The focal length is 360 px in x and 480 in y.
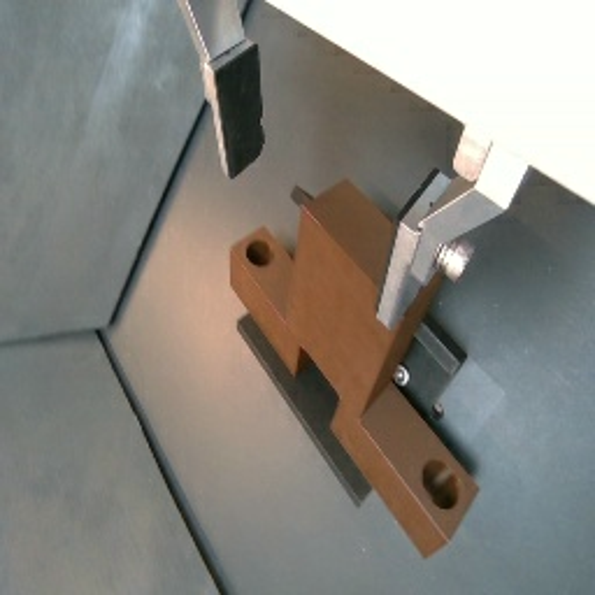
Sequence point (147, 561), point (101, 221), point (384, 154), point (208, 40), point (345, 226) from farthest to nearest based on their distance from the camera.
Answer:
point (101, 221) → point (147, 561) → point (384, 154) → point (345, 226) → point (208, 40)

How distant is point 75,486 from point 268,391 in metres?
0.191

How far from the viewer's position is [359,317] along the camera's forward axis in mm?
164

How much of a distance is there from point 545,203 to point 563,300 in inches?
1.63

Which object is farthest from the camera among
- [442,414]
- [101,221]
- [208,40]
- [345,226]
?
[101,221]

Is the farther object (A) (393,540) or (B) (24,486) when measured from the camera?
(B) (24,486)

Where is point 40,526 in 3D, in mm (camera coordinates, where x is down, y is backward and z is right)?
(145, -303, -211)

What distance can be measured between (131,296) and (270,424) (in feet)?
0.620

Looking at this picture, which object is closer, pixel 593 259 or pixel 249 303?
pixel 593 259

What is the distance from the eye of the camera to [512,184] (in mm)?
83

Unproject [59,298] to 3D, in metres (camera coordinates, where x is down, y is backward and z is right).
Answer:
(0.001, -0.364, -0.235)

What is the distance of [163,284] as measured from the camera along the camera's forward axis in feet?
1.143

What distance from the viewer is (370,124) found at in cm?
25.0

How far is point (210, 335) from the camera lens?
31.6cm

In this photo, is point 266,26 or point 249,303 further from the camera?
point 266,26

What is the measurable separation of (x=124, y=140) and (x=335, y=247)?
0.835 ft

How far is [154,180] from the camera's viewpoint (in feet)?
1.111

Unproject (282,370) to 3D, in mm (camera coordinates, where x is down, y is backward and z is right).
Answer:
(37, -240, -6)

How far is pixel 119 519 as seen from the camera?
0.310 metres

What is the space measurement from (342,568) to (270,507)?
0.062m

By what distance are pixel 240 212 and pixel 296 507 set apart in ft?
0.591

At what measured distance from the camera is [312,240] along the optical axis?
0.171 meters

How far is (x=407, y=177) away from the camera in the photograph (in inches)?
9.30
